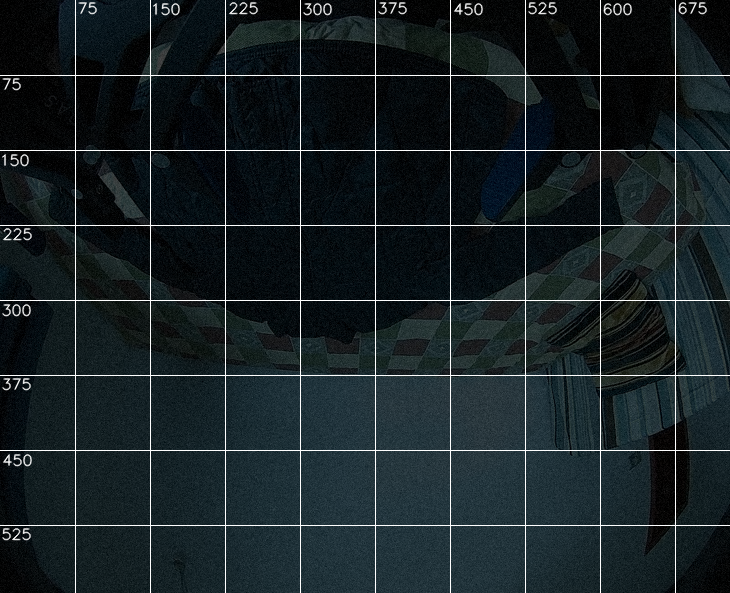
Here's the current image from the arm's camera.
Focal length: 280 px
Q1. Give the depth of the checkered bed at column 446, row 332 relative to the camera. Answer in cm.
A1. 75.4 cm

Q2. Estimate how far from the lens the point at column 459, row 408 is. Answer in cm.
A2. 101.7 cm

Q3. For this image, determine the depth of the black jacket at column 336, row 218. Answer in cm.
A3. 38.2 cm

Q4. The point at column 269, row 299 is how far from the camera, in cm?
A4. 59.5 cm

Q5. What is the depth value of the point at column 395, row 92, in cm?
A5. 23.3 cm

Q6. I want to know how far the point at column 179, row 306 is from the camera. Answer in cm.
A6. 62.0 cm

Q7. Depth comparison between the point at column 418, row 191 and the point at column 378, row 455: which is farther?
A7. The point at column 378, row 455

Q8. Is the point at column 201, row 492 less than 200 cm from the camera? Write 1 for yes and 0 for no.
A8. 1

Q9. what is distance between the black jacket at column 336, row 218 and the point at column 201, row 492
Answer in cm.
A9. 108.5 cm

